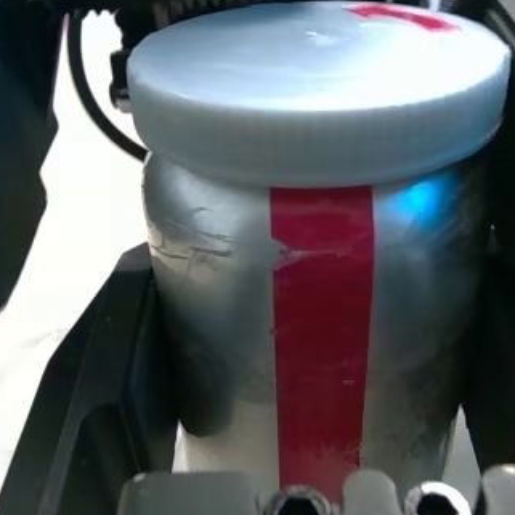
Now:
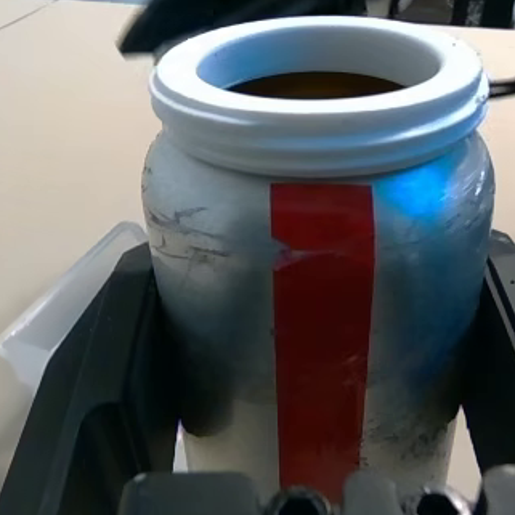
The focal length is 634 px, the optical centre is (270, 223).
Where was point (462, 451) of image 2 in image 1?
hidden
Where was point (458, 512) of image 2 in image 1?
on the gripper
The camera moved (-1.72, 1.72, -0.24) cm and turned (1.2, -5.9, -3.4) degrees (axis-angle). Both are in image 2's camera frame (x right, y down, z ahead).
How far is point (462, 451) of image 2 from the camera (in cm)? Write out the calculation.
Match in image 1: hidden, so can't triangulate
Estimated depth ≈ 25.3 cm
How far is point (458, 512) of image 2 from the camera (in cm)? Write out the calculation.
Match in image 1: it moves with the camera, so can't triangulate
Estimated depth ≈ 5.9 cm
